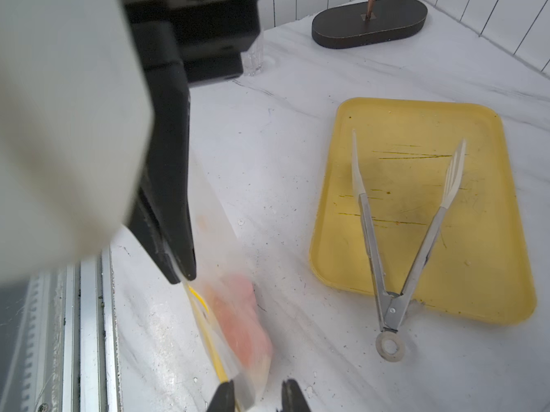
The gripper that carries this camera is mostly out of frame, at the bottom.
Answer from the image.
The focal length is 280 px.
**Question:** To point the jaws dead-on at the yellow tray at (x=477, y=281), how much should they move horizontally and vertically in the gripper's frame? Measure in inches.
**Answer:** 9.1 to the right, 3.2 down

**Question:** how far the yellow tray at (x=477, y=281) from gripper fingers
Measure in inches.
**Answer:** 12.0

